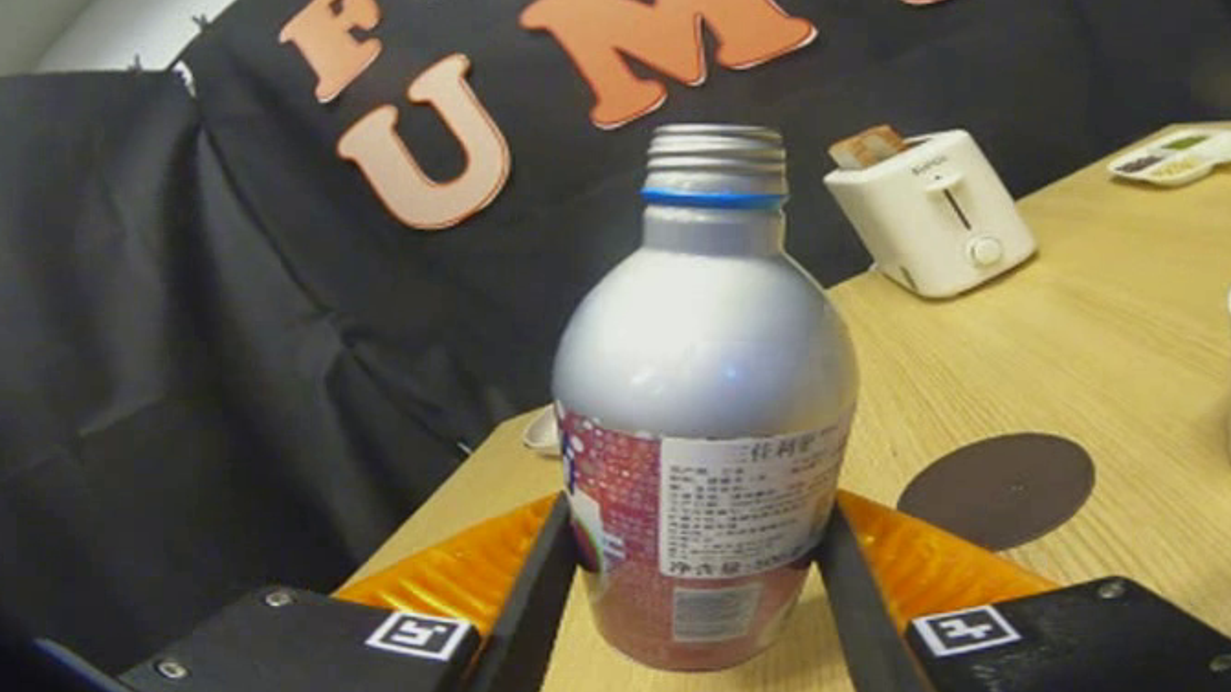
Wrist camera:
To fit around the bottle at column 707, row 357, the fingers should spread 6 centimeters.
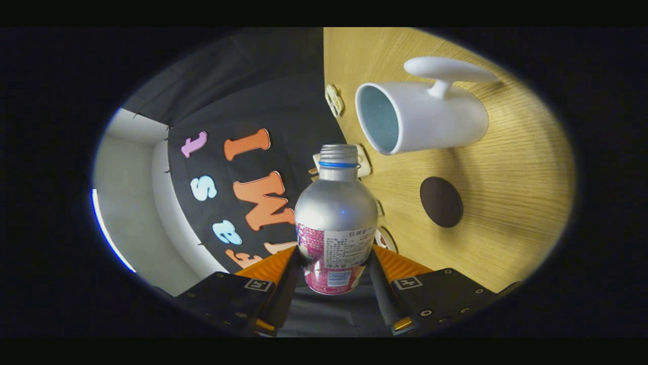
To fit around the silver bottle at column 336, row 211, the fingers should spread 6 centimeters.
